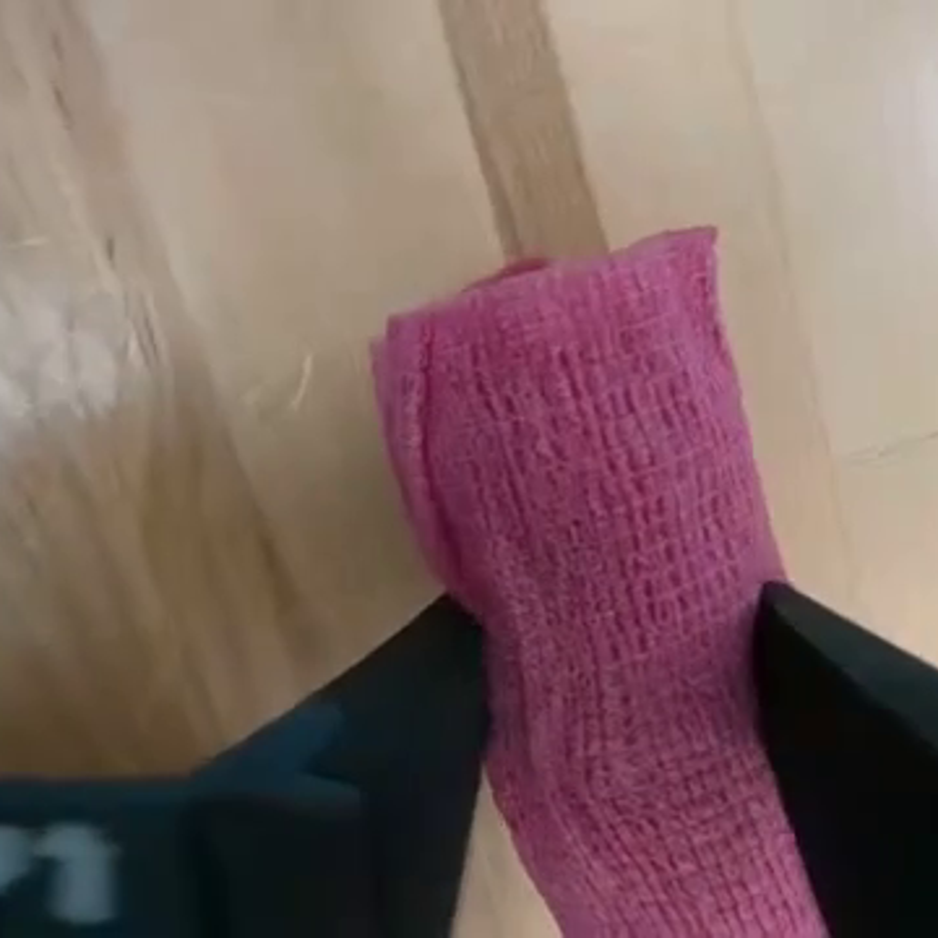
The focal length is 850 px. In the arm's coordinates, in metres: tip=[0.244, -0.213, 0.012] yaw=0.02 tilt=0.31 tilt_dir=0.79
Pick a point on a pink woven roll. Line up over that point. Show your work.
Pink woven roll: at (608, 574)
Where the gripper would land: (628, 625)
Error right in the picture ~ -0.009 m
Error up in the picture ~ 0.011 m
Picture right, in the arm's axes = (cos(yaw), sin(yaw)) = (cos(0.02), sin(0.02)) = (1.000, 0.020)
Picture up, in the arm's axes = (-sin(yaw), cos(yaw)) = (-0.020, 1.000)
Move = error right * picture right + error up * picture up = -0.009 * (1.000, 0.020) + 0.011 * (-0.020, 1.000) = (-0.009, 0.011) m
Target = tip + move = (0.244, -0.213) + (-0.009, 0.011) = (0.235, -0.202) m
Length of the move = sqrt((-0.009)**2 + 0.011**2) = 0.014 m
Lined up to begin with (within 0.02 m)? 0.014 < 0.02, so yes
